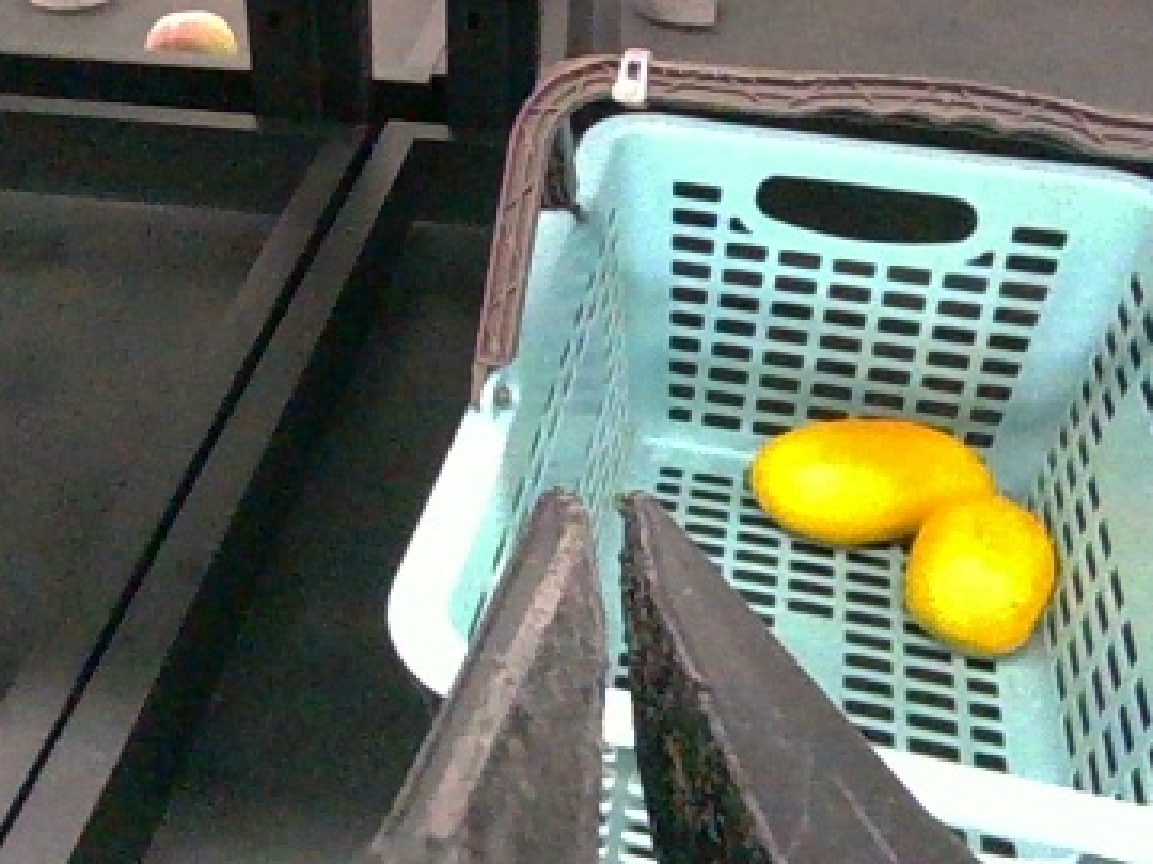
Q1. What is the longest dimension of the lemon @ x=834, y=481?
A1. 11.5 centimetres

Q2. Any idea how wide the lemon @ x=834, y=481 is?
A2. 6.4 centimetres

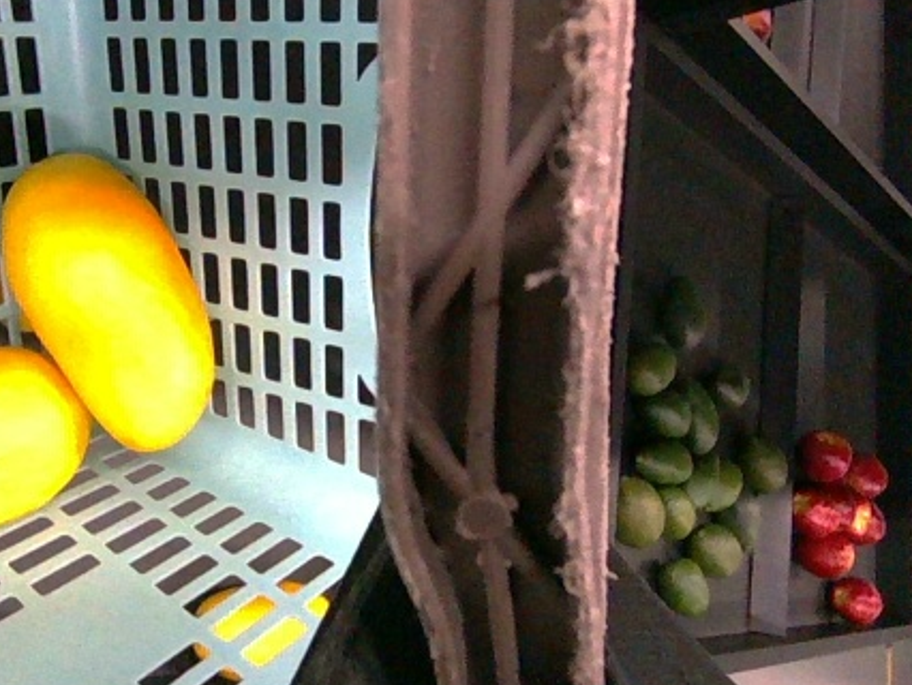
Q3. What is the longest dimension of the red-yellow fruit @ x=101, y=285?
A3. 10.9 centimetres

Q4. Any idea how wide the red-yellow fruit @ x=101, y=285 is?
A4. 5.6 centimetres

